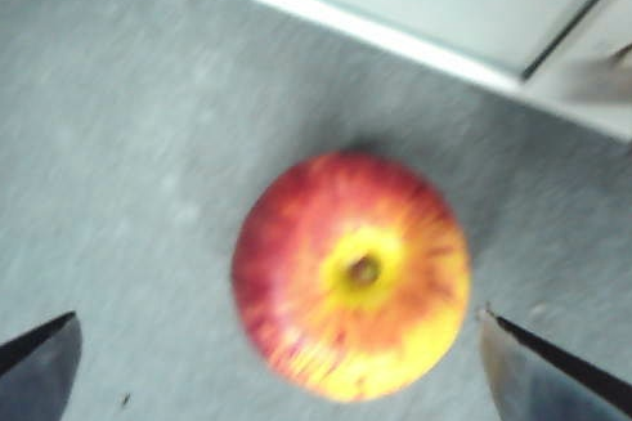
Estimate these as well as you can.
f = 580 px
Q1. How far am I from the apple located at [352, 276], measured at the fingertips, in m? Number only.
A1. 0.036

